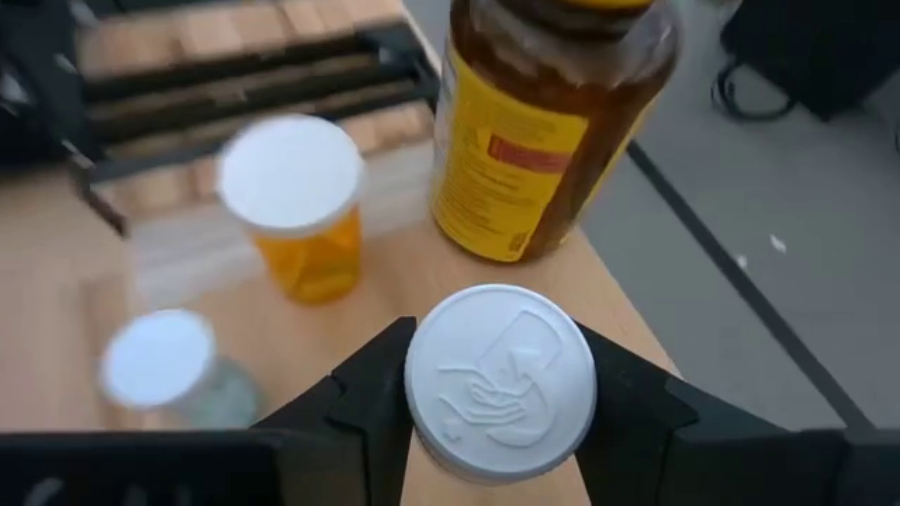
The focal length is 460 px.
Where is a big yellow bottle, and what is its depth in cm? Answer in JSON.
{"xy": [560, 63], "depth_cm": 12.2}
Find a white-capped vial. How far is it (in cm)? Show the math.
Location: (166, 373)
Opposite edges: (171, 413), (201, 318)
Size in pixels = √((201 − 171)² + (413 − 318)²) = 100 px
True size ≈ 2.5 cm
Distance from the camera = focal length × true size / size in pixels = 460 × 2.5 / 100 = 11.5 cm
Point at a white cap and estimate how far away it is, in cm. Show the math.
Location: (291, 166)
Opposite edges: (218, 176), (363, 176)
Size in pixels = 363 − 218 = 145 px
True size ≈ 4.4 cm
Distance from the camera = focal length × true size / size in pixels = 460 × 4.4 / 145 = 14.0 cm
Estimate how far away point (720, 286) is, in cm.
142.3
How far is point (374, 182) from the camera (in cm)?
22.6
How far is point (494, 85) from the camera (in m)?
0.130
